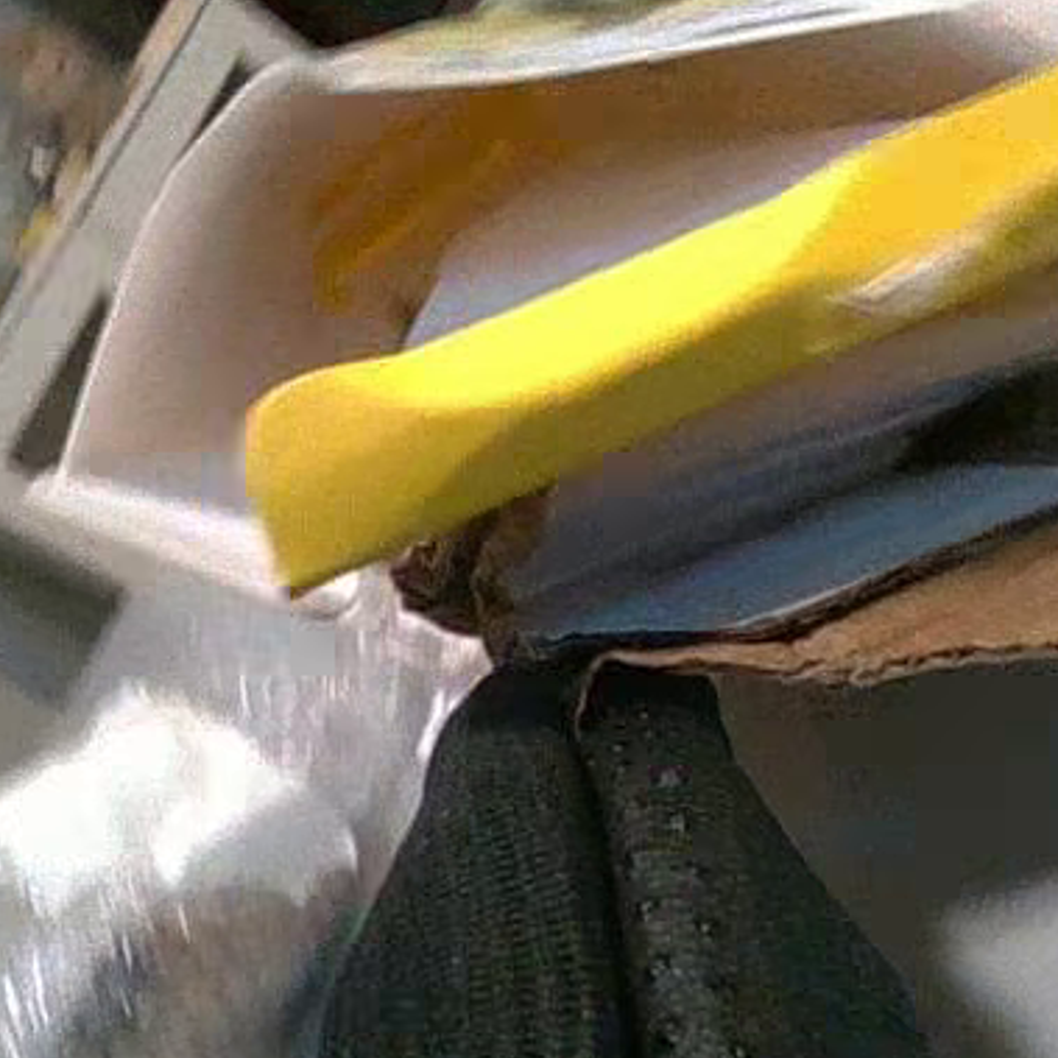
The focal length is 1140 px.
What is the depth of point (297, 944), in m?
0.21
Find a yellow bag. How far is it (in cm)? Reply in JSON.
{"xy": [746, 294], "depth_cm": 7.6}
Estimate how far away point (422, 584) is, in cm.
9.5
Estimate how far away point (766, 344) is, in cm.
7.7
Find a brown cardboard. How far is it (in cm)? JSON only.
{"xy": [1031, 562], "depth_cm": 9.1}
